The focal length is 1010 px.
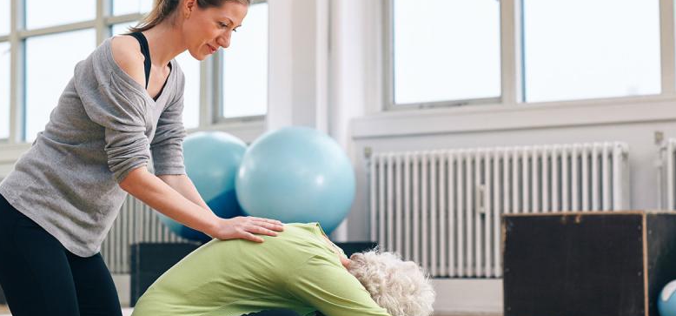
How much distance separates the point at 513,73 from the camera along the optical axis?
5.43 meters

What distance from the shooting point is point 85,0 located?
523cm

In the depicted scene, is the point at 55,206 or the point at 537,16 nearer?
the point at 55,206

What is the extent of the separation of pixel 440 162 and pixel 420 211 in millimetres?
294

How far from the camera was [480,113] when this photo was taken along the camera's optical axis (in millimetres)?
5371

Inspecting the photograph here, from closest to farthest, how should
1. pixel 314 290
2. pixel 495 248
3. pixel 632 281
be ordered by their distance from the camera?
1. pixel 314 290
2. pixel 632 281
3. pixel 495 248

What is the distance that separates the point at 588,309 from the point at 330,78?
2066 mm

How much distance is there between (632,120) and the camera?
16.2ft

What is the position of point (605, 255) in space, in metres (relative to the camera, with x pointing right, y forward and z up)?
(1.16, 4.34, -0.42)

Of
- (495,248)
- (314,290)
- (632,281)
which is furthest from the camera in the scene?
(495,248)

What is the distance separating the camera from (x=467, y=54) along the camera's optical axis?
5687 millimetres

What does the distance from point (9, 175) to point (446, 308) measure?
3.44 m

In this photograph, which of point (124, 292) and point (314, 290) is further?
point (124, 292)

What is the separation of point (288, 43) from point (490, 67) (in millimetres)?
1133

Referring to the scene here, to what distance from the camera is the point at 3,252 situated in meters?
2.14

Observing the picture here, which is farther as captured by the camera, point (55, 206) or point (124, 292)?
point (124, 292)

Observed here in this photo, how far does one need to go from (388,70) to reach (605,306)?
2133 millimetres

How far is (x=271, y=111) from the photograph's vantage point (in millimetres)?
5483

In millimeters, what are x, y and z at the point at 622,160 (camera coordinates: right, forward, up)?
(1391, 4904, -13)

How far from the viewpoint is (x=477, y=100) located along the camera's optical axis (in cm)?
561

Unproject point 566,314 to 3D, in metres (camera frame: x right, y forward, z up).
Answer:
(1.00, 4.40, -0.69)

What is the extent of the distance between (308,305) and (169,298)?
0.95 feet

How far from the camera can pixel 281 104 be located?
5.55m
